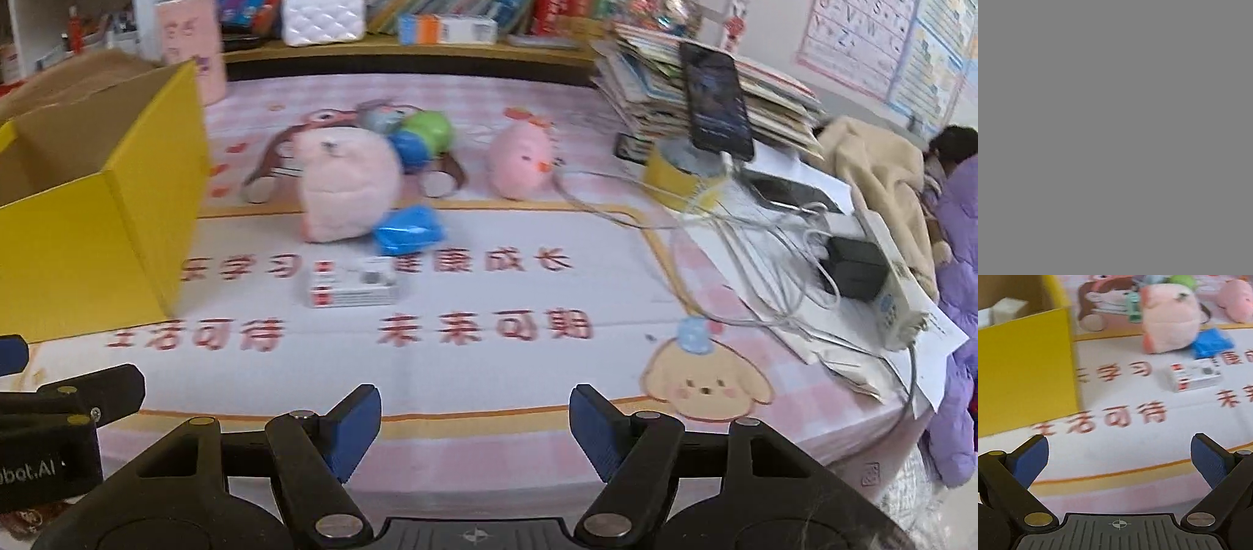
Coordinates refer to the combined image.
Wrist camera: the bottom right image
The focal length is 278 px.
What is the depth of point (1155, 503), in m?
0.20
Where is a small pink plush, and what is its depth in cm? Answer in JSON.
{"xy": [1236, 299], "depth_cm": 38.6}
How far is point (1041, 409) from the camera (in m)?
0.24
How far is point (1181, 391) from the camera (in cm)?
29.4
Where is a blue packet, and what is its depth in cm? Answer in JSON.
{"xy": [1212, 342], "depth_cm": 32.4}
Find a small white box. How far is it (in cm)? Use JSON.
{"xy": [1194, 377], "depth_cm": 28.9}
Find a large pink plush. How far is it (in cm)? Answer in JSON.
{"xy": [1170, 323], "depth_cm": 30.0}
